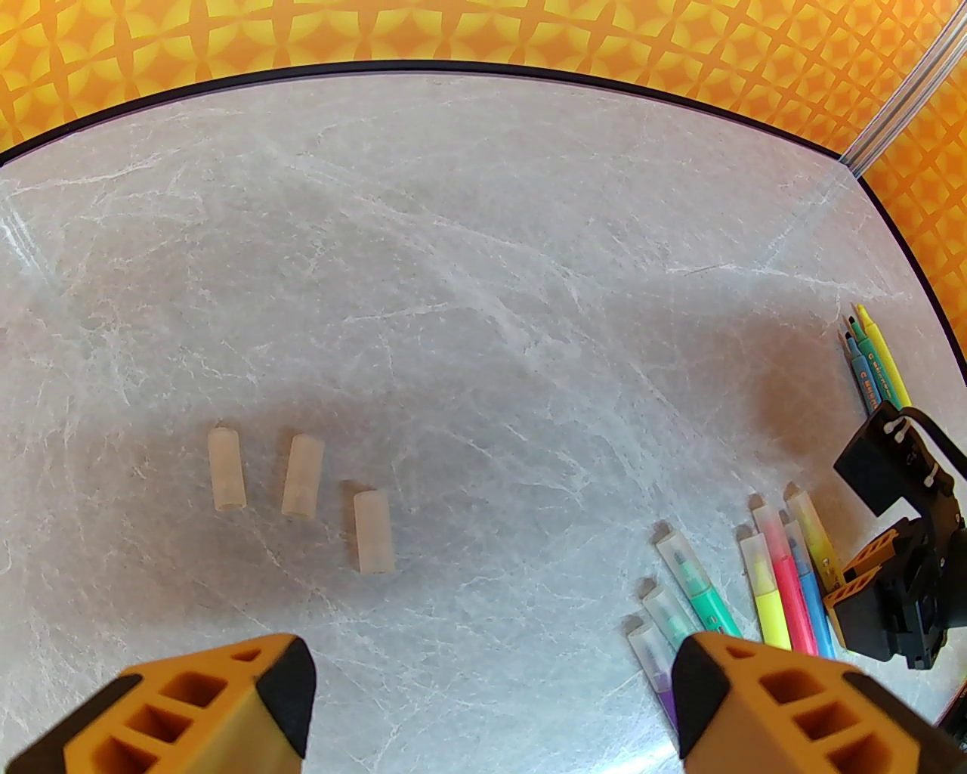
Rotating the image by a full turn, which half holds the translucent pen cap at (753, 549), left or right?
a) right b) left
a
Is it true that the translucent pen cap at (753, 549) is anywhere but the left half of the image?
a) yes b) no
a
